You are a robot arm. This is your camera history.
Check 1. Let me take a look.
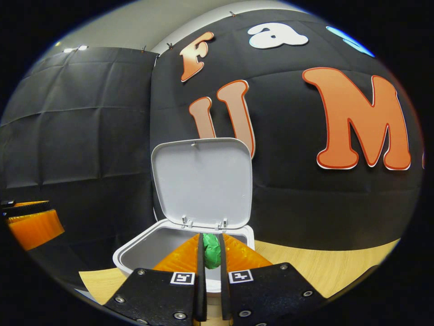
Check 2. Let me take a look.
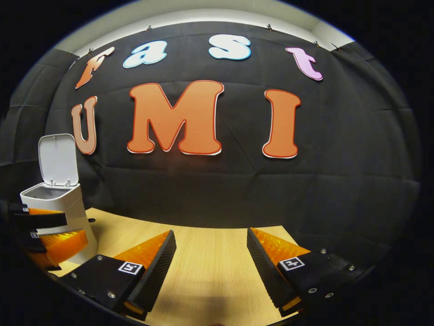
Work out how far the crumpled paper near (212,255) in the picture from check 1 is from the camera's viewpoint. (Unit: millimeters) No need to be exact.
101 mm
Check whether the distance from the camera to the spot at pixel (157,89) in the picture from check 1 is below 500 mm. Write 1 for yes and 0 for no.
0
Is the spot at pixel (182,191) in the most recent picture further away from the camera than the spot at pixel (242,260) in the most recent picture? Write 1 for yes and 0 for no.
1
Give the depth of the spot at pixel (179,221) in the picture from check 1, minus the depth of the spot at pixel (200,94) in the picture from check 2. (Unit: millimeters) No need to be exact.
-143 mm
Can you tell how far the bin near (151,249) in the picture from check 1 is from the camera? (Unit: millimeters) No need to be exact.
229 mm
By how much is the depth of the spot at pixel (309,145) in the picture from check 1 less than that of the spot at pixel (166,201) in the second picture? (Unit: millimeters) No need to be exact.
233 mm
